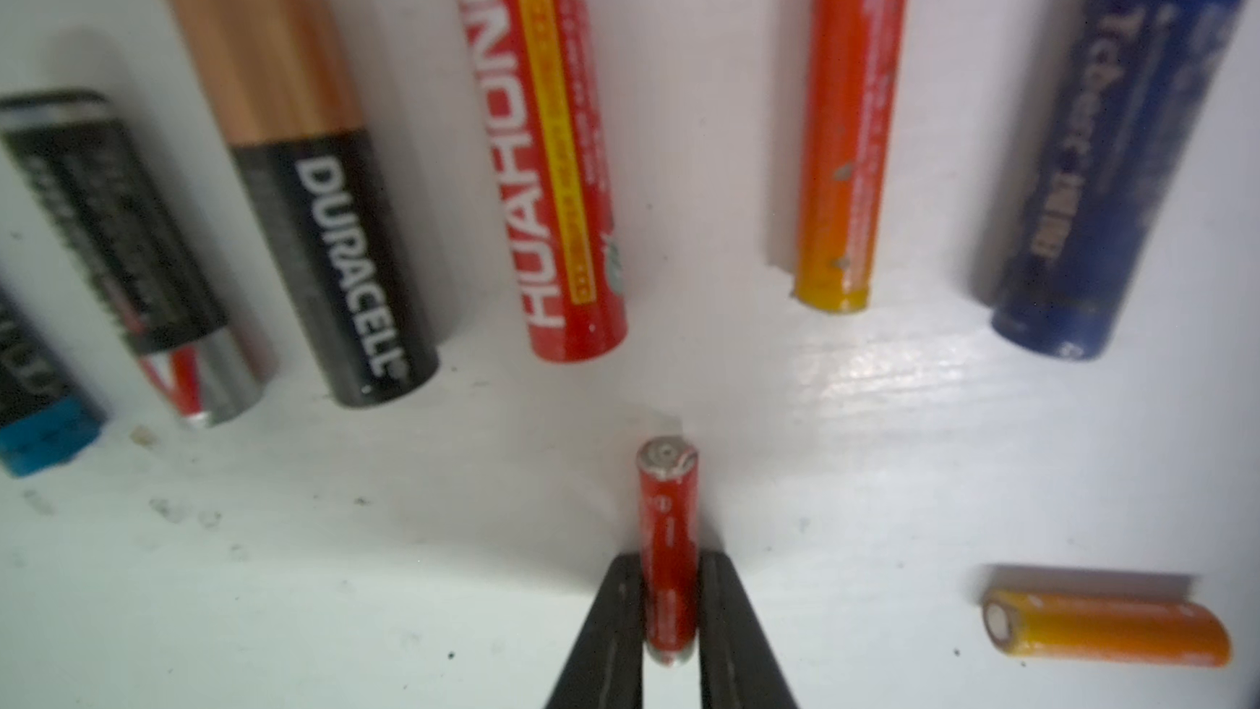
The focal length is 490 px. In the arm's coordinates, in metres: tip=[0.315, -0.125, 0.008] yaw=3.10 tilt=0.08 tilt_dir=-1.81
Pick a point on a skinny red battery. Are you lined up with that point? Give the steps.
Skinny red battery: pixel (667, 527)
Going straight down, the gripper lands at: (678, 578)
Gap right in the image ≈ -0.002 m
Gap up in the image ≈ 0.020 m
Image right, in the arm's axes = (cos(yaw), sin(yaw)) = (cos(3.10), sin(3.10)) = (-0.999, 0.042)
Image up, in the arm's axes = (-sin(yaw), cos(yaw)) = (-0.042, -0.999)
Move = gap right × image right + gap up × image up = -0.002 × (-0.999, 0.042) + 0.020 × (-0.042, -0.999) = (0.001, -0.020) m
Goal = tip + move = (0.315, -0.125) + (0.001, -0.020) = (0.316, -0.145) m
Distance to move = √(0.001² + (-0.020)²) = 0.02002 m
Lined up (within 0.02 m)? 0.02002 ≥ 0.02, so no
